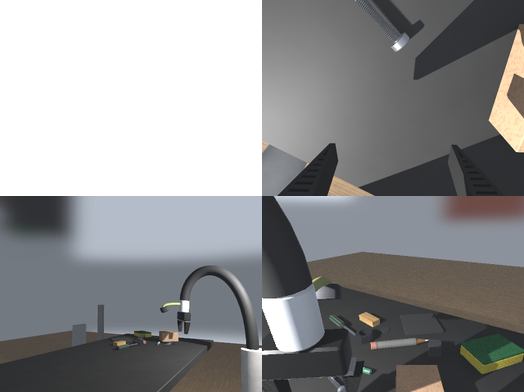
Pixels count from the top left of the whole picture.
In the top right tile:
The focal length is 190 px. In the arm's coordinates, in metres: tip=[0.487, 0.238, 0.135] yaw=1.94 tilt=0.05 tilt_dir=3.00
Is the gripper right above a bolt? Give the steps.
Bolt: pixel (389, 29)
Spot straight below the gripper: (391, 110)
Error right in the image ≈ -0.003 m
Error up in the image ≈ 0.074 m
Image right, in the arm's axes = (cos(yaw), sin(yaw)) = (cos(1.94), sin(1.94)) = (-0.361, 0.933)
Image up, in the arm's axes = (-sin(yaw), cos(yaw)) = (-0.933, -0.361)
Move = error right · image right + error up · image up = -0.003 · (-0.361, 0.933) + 0.074 · (-0.933, -0.361) = (-0.068, -0.030) m
New position = tip + move = (0.487, 0.238) + (-0.068, -0.030) = (0.419, 0.208) m
Distance to move = √((-0.068)² + (-0.030)²) = 0.074 m
Lined up (within 0.02 m)? 0.074 ≥ 0.02, so no
